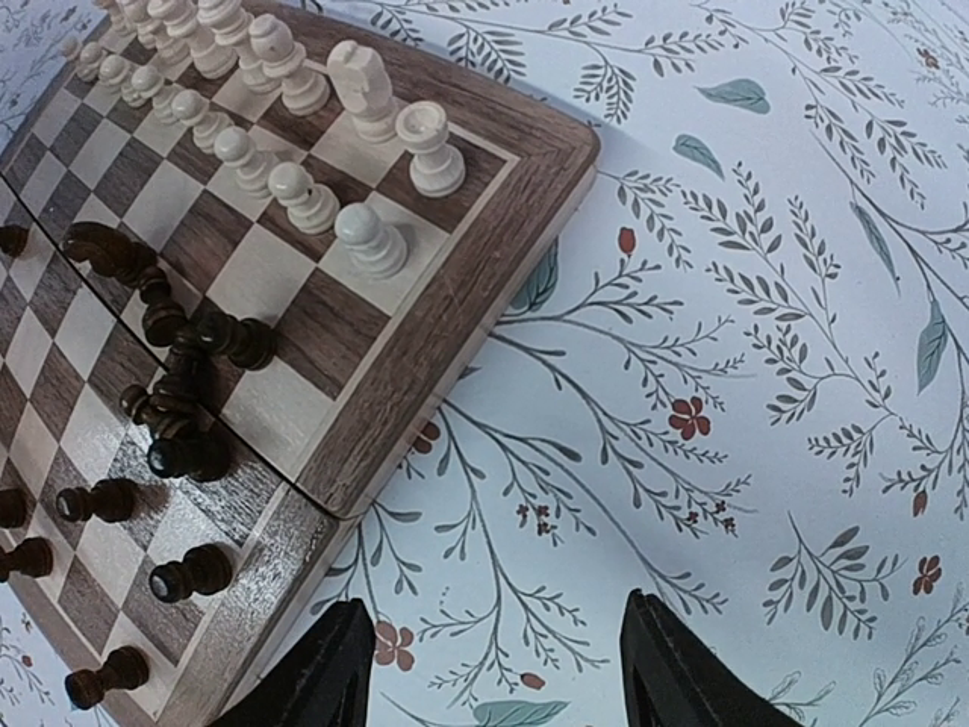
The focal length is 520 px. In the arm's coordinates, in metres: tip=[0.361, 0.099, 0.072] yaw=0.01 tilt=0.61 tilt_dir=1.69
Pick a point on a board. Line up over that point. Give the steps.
Board: pixel (454, 288)
Going straight down, the gripper lands at: (509, 555)
Error right in the image ≈ -0.012 m
Error up in the image ≈ 0.080 m
Image right, in the arm's axes = (cos(yaw), sin(yaw)) = (cos(0.01), sin(0.01)) = (1.000, 0.010)
Image up, in the arm's axes = (-sin(yaw), cos(yaw)) = (-0.010, 1.000)
Move = error right × image right + error up × image up = -0.012 × (1.000, 0.010) + 0.080 × (-0.010, 1.000) = (-0.013, 0.080) m
Goal = tip + move = (0.361, 0.099) + (-0.013, 0.080) = (0.348, 0.179) m
Length of the move = √((-0.013)² + 0.080²) = 0.081 m
Lined up before moving (within 0.02 m)? 0.081 ≥ 0.02, so no
